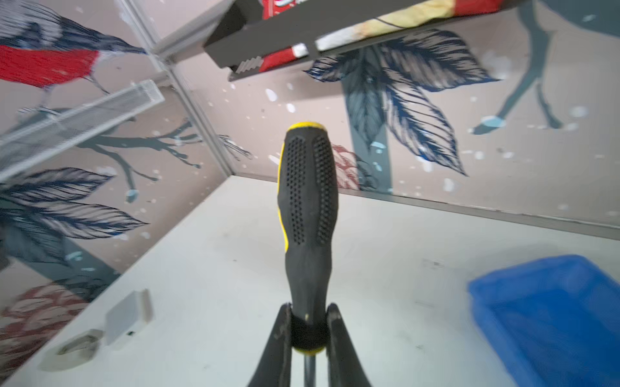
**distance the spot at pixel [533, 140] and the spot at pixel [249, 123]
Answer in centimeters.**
63.8 cm

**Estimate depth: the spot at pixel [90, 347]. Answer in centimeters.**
44.0 cm

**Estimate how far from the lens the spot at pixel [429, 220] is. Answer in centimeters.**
42.3 cm

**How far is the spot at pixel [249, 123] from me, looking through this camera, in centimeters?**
66.8 cm

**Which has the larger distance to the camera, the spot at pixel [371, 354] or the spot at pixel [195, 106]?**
the spot at pixel [195, 106]

